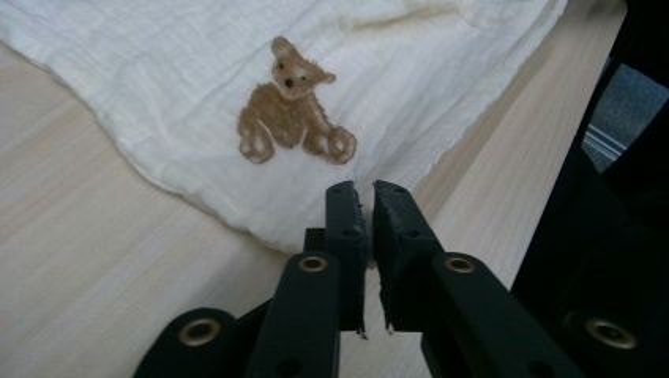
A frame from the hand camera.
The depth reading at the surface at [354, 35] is 0.22 m.
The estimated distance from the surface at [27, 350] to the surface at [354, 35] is 0.22 m.
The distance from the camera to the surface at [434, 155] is 0.19 m.
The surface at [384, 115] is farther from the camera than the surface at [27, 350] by 0.07 m.
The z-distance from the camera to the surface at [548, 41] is 0.26 m.
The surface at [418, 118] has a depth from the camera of 0.20 m.
